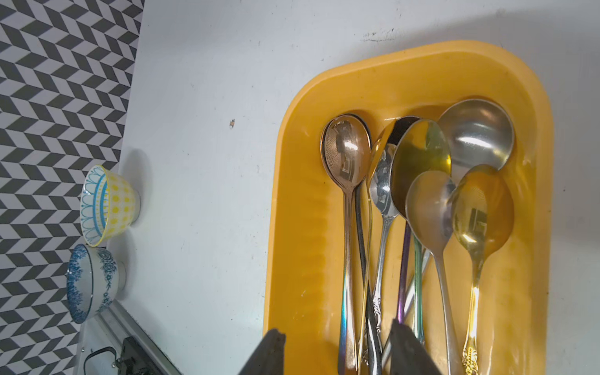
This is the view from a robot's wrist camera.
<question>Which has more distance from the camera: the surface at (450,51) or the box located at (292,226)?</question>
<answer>box located at (292,226)</answer>
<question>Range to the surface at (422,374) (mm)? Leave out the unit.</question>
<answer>64</answer>
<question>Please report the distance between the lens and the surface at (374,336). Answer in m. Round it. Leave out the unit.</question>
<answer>0.21</answer>
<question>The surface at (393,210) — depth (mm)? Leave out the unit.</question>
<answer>191</answer>
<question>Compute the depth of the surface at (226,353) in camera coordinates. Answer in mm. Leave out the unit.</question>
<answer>315</answer>
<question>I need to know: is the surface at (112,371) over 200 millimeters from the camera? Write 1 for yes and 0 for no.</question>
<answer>1</answer>
